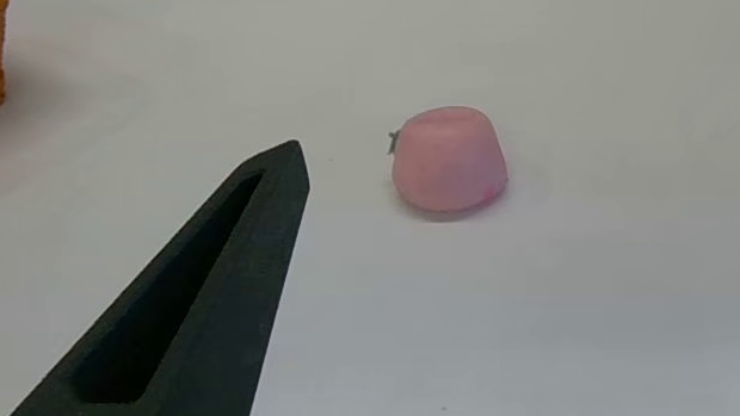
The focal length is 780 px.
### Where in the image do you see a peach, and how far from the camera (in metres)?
(449, 160), 0.425m

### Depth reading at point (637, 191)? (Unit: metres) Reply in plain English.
Maybe 0.438m.

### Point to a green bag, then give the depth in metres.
I can't see the green bag here.

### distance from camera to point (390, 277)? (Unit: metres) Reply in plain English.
Maybe 0.411m.

